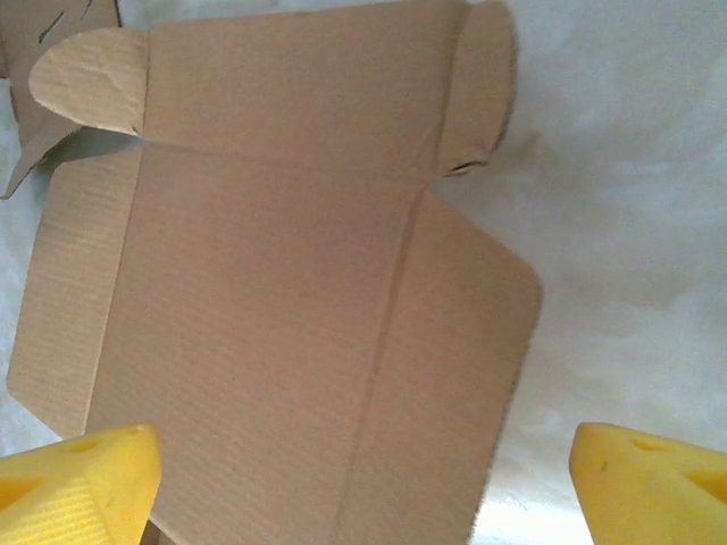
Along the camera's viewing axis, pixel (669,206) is 12.0 cm out.
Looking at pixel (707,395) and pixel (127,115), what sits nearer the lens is pixel (707,395).
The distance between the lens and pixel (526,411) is 14.5 cm.
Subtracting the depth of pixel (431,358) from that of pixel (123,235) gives 7.6 cm.
